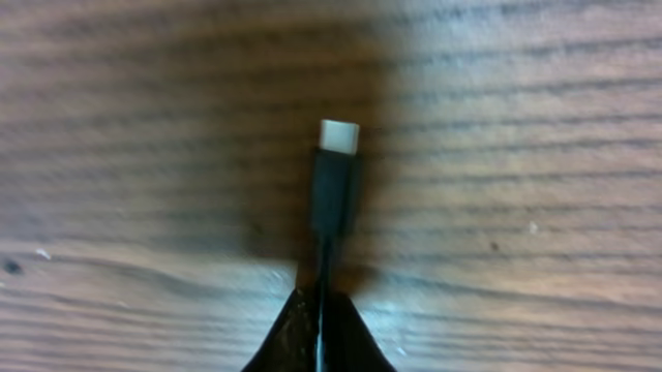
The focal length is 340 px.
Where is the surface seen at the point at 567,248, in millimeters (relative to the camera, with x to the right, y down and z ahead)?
(64, 17, 89)

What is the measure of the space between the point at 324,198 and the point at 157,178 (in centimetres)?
4.3

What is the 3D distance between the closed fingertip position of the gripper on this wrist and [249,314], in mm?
24

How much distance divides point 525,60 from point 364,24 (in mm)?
37

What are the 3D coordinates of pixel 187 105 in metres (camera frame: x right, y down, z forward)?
(-0.034, -0.019, 0.080)

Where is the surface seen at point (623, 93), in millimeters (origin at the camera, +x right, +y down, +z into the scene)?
(68, -21, 76)

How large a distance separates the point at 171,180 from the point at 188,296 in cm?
3.6

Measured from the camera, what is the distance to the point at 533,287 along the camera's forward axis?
0.09m

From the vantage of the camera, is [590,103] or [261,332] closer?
[590,103]

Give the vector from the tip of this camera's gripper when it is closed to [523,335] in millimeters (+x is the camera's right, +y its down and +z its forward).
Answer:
(58, 10, 4)

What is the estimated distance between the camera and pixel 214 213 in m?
0.09

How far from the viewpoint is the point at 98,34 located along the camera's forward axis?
75mm

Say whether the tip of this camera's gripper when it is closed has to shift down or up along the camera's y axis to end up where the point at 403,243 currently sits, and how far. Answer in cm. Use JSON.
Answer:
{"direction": "up", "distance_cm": 1.9}

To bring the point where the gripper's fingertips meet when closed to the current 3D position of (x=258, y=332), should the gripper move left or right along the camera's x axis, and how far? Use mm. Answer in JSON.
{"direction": "left", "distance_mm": 21}

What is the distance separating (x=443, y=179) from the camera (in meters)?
0.08

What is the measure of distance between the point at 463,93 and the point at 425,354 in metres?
0.08

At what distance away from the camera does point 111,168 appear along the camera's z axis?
0.09m

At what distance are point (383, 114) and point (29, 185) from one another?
0.09 metres

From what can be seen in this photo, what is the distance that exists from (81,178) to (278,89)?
57mm

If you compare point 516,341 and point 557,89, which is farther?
point 516,341

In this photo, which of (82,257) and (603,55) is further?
(82,257)

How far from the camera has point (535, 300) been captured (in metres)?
0.10

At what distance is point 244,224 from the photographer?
0.09m

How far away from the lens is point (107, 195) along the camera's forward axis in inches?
3.46

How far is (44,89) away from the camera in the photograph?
0.08 meters
